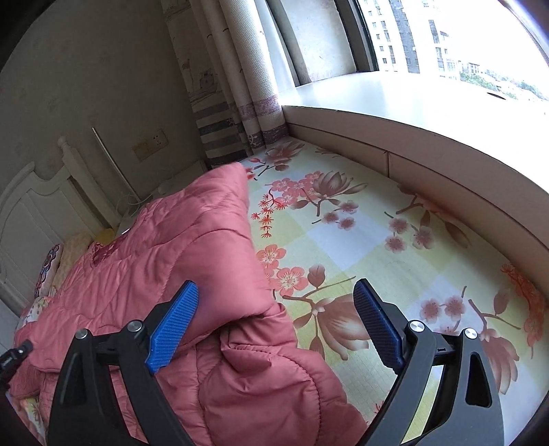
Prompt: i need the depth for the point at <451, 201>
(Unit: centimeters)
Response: 14.0cm

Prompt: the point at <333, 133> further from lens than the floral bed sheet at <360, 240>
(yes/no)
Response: Yes

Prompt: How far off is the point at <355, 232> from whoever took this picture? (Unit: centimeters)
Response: 17.9cm

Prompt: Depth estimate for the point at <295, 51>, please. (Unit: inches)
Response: 18.4in

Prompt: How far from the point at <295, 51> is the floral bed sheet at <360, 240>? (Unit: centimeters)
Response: 60.8cm

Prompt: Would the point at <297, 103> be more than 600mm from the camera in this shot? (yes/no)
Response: No

